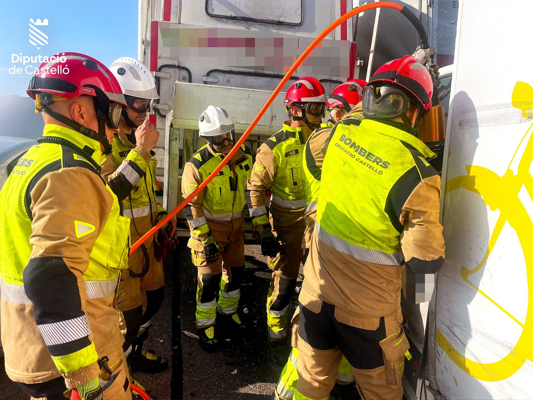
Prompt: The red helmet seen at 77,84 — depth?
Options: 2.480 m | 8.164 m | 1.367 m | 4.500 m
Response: 1.367 m

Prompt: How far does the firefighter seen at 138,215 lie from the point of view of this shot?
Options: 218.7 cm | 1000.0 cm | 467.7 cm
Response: 218.7 cm

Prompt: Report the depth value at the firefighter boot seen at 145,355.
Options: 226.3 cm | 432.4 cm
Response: 226.3 cm

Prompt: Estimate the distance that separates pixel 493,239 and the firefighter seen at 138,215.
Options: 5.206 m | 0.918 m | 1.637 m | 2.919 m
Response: 1.637 m

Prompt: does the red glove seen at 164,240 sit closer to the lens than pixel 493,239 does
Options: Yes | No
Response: No

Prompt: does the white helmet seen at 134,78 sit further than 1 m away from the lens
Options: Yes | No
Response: Yes

